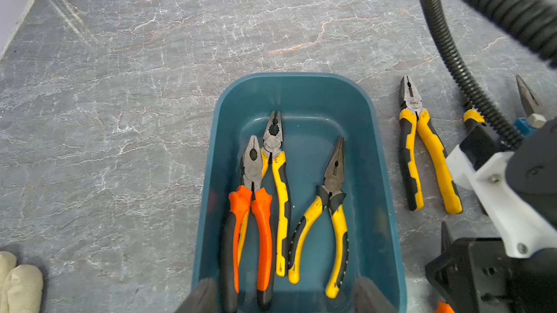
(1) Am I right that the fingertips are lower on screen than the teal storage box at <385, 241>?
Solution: yes
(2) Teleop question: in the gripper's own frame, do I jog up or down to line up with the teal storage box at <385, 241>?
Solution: down
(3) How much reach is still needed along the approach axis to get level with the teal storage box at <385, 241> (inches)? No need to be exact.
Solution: about 4in
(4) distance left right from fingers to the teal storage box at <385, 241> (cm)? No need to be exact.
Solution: 9cm right
